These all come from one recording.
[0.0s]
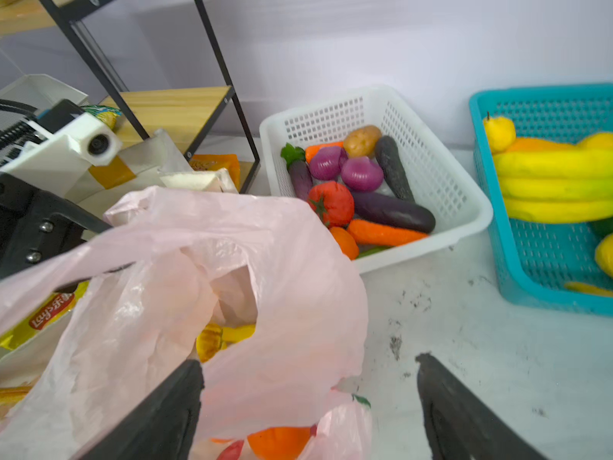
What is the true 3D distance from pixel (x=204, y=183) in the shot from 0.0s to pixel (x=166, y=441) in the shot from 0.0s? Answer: 22 cm.
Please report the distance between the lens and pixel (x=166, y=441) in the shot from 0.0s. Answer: 8 cm.
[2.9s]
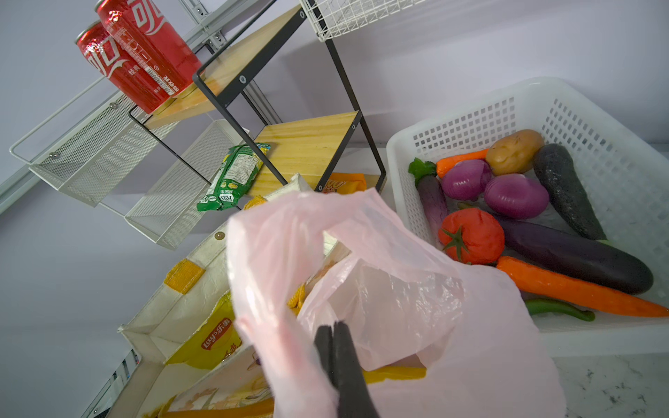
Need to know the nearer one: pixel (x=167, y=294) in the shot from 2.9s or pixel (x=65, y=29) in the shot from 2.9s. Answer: Pixel (x=167, y=294) in the shot from 2.9s.
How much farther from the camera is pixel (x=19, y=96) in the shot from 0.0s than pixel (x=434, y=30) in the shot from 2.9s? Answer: 12 cm.
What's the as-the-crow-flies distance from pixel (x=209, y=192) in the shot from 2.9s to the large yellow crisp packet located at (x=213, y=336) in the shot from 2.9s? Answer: 28 cm.
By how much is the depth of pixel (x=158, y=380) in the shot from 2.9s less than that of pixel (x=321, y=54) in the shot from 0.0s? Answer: 23 cm.
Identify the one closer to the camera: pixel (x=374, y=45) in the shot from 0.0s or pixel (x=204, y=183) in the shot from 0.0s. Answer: Pixel (x=204, y=183) in the shot from 0.0s.
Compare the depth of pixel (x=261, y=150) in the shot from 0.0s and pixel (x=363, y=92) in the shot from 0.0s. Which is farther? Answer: Pixel (x=261, y=150) in the shot from 0.0s.
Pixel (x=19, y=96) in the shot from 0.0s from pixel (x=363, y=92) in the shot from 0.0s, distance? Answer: 69 cm.
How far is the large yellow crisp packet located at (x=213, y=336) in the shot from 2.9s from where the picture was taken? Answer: 28 cm.
